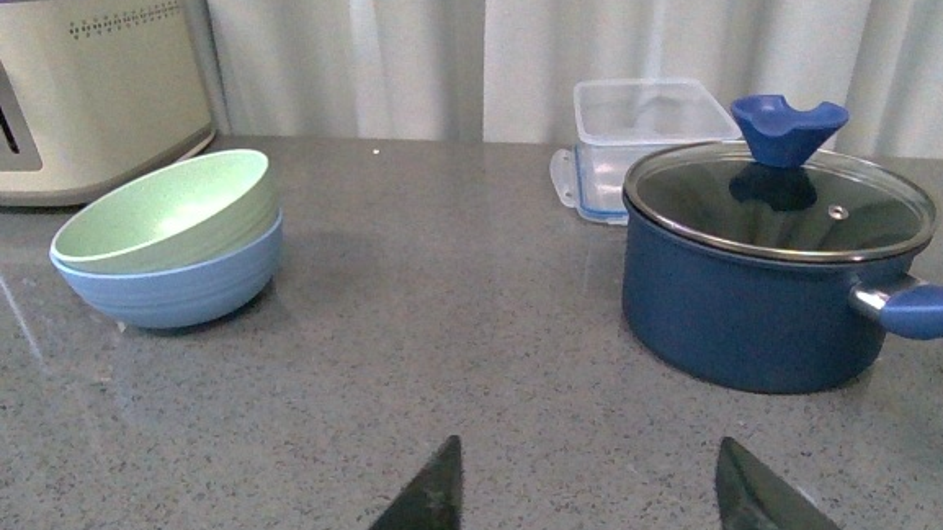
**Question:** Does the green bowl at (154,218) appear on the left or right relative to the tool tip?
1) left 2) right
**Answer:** 1

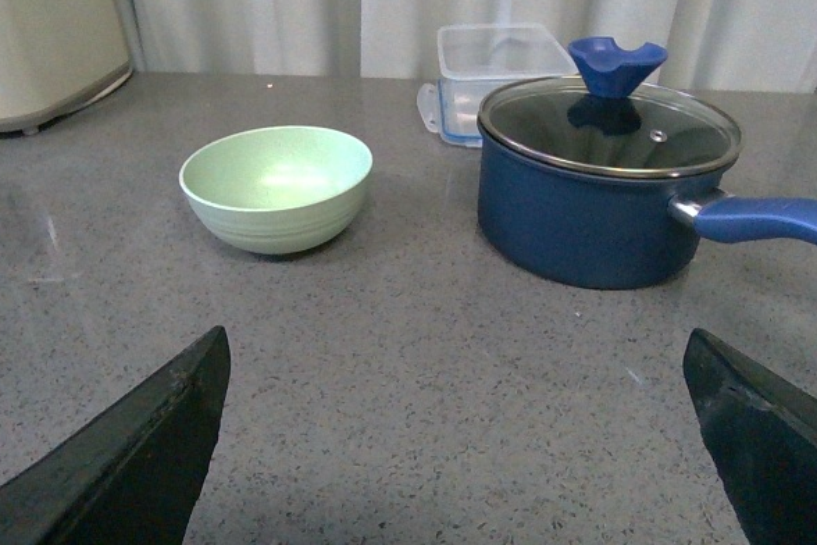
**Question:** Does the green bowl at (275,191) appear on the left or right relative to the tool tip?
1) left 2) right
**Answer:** 1

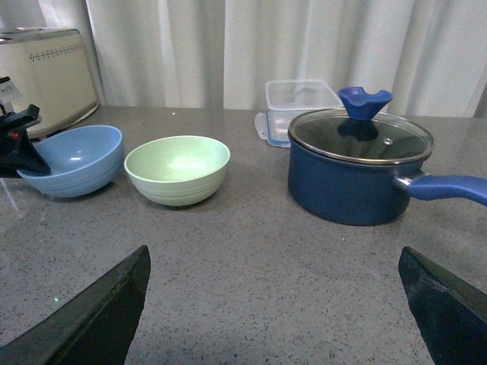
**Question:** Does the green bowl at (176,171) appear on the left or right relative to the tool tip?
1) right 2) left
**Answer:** 2

